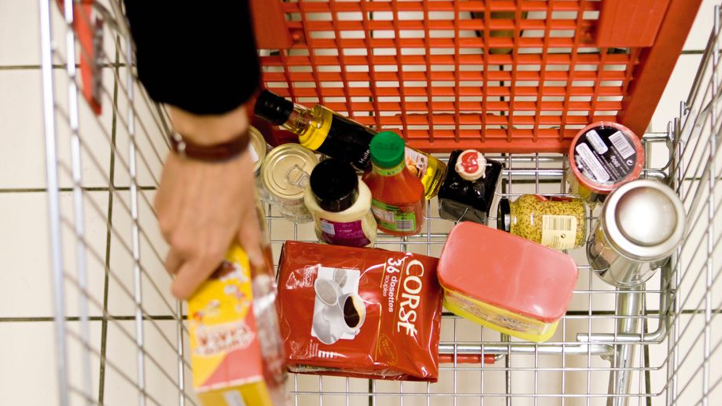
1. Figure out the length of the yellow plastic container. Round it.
approximately 14 cm
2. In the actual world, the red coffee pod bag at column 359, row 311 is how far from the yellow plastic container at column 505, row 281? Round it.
approximately 16 cm
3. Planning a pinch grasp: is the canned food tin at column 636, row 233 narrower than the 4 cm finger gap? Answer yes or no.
no
